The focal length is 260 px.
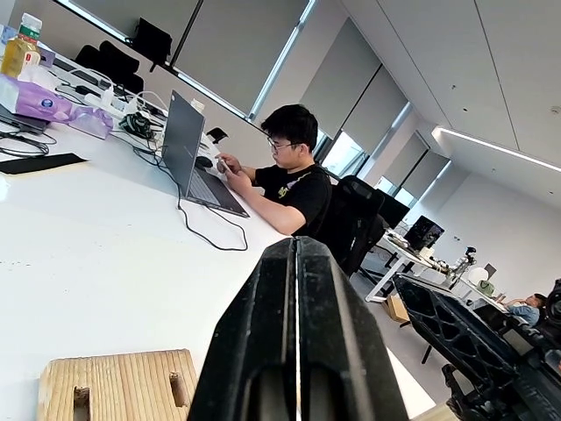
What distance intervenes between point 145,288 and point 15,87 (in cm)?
50.8

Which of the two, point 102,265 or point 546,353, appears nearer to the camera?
point 546,353

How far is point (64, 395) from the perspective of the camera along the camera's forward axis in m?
0.206

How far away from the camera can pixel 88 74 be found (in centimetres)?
105.3

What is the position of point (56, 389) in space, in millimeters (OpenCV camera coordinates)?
(-183, 127, 206)

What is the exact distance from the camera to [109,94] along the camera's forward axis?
0.836 meters

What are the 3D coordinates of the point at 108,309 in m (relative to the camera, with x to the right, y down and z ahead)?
(-0.212, 0.095, 0.312)

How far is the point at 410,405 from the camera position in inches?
19.37

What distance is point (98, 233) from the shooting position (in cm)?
40.2

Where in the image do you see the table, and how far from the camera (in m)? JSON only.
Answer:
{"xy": [104, 255], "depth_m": 0.375}

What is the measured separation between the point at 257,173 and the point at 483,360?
1.100 meters

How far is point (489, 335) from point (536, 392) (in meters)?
0.035

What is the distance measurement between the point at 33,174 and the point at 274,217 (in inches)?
23.13

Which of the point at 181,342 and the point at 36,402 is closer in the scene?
the point at 36,402

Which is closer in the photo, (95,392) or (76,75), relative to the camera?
(95,392)

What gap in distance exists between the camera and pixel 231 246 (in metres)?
0.605

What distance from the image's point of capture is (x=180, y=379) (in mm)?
268

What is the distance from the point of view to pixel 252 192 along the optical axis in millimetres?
923
